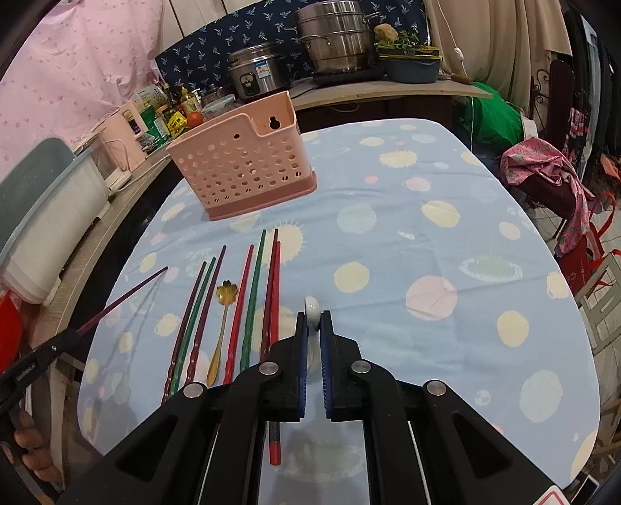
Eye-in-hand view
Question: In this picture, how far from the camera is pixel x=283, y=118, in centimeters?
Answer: ~31.4 cm

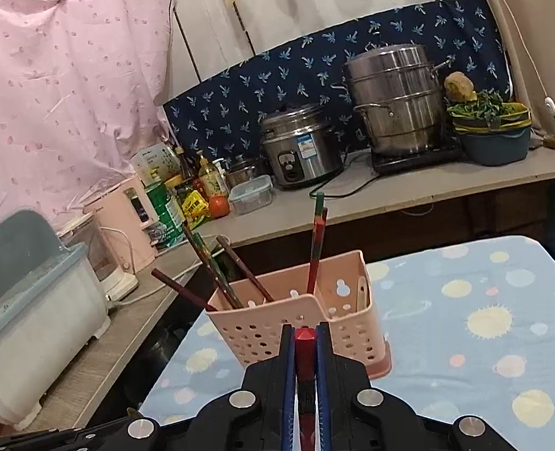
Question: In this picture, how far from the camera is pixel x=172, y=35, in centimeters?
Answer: ~131.8 cm

